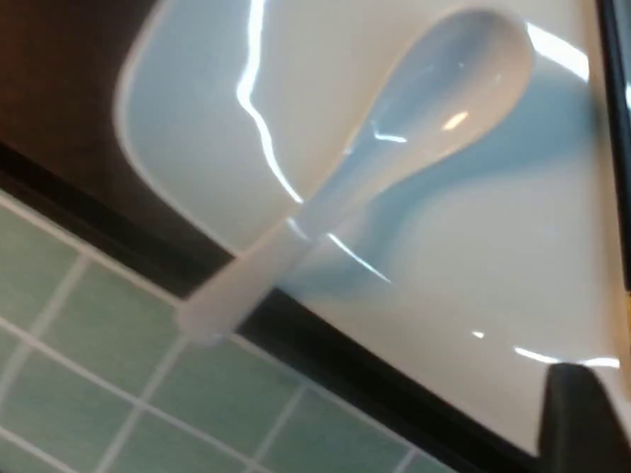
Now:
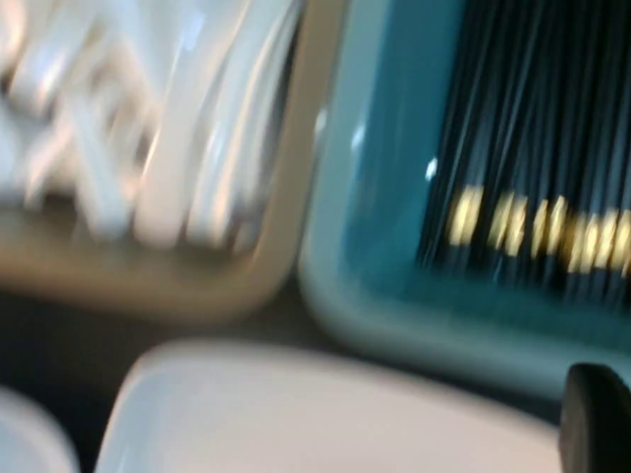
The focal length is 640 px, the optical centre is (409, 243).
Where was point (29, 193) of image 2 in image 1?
out of view
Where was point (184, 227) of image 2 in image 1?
out of view
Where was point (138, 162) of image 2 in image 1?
out of view
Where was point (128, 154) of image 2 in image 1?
out of view
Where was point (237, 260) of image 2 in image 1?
out of view
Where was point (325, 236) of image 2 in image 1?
out of view
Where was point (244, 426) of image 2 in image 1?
out of view
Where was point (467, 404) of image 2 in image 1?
out of view
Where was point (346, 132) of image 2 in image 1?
out of view
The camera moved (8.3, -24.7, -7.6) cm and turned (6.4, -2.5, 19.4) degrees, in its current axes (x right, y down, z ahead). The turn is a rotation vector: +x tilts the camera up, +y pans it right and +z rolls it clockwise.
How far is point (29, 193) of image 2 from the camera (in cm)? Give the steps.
In image 1: out of view, so can't triangulate
Depth ≈ 25.5 cm
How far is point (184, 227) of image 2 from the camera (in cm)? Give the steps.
In image 1: out of view, so can't triangulate
Depth ≈ 24.1 cm
